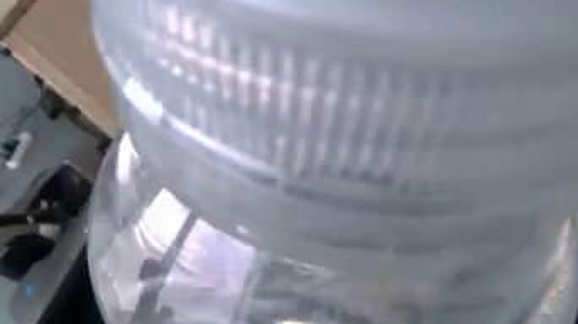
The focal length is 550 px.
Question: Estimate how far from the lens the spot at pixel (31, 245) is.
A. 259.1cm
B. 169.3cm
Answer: B

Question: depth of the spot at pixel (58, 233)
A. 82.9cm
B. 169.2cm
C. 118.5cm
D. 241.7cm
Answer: B

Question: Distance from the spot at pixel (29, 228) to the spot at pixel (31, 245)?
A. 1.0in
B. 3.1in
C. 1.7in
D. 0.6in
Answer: B

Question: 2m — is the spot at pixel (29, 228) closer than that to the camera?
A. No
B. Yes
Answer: B

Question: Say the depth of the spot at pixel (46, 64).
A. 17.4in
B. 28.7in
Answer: B

